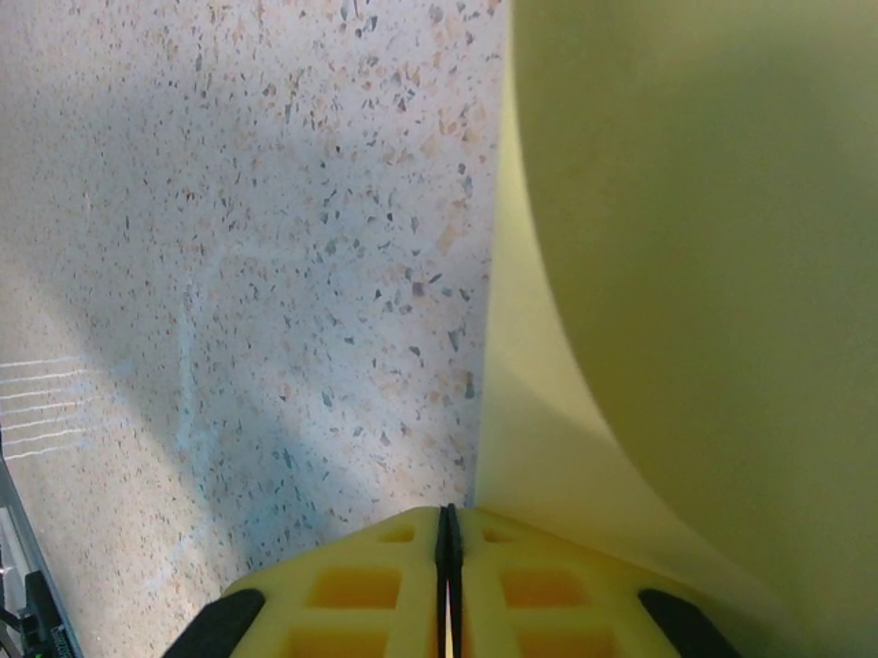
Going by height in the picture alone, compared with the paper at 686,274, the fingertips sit lower.
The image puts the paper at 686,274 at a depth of 6.2 centimeters.
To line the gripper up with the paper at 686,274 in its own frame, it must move 5.1 centimeters up.
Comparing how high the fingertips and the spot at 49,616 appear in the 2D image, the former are higher.
